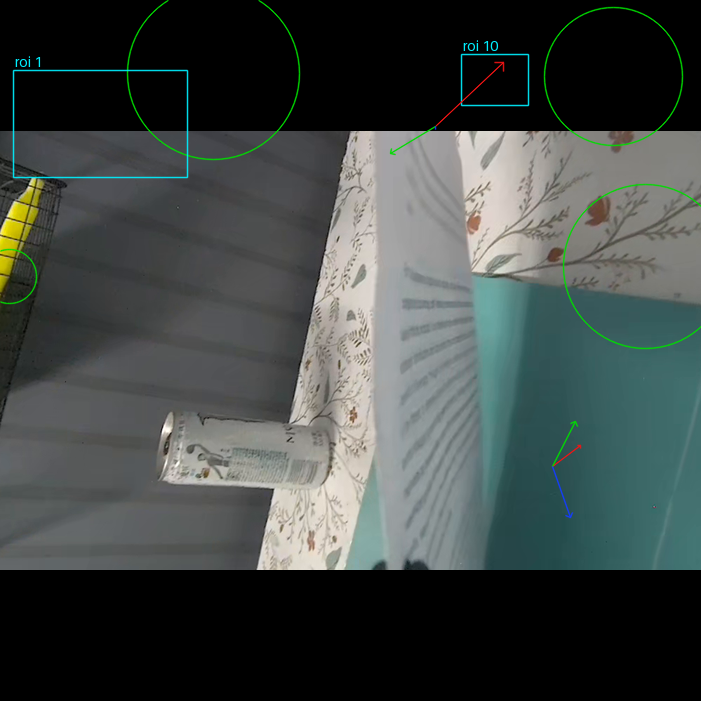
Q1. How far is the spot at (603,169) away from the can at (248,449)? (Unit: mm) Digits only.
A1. 341

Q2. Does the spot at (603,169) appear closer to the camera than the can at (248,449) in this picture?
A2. yes

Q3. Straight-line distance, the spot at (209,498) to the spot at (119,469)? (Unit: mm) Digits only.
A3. 105

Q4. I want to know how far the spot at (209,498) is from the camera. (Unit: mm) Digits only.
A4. 609

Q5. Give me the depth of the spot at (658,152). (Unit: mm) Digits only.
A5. 213

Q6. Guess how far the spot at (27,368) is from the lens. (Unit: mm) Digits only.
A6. 517

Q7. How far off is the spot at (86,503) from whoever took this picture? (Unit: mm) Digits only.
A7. 555

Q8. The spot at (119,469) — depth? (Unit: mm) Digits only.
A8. 564

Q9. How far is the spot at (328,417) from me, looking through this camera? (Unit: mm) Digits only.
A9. 492

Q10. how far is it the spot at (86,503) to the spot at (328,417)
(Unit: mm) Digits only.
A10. 281

